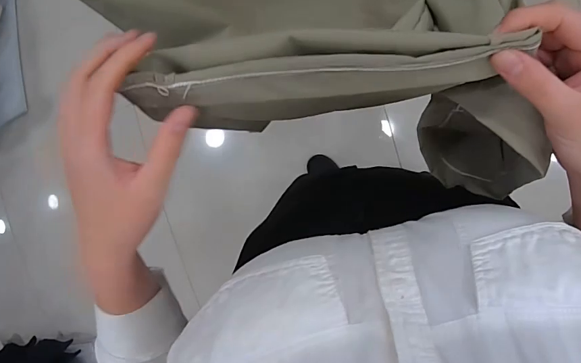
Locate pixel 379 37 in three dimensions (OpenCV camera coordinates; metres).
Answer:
(0.041, -0.069, 0.186)

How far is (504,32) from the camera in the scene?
16.3 centimetres

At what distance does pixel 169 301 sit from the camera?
1.039ft

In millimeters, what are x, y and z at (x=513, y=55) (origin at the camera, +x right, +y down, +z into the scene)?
(102, -61, 167)

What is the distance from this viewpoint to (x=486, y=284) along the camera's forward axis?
16.6 centimetres

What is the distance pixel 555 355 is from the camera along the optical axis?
13.8 centimetres

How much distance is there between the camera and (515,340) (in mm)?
149

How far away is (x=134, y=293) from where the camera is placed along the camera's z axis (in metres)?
0.26

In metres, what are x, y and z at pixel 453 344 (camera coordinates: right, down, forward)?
(0.072, 0.072, 0.164)

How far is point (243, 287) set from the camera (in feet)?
0.67

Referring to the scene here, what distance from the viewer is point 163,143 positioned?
22.0 cm

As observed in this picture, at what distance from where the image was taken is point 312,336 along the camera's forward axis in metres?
0.17
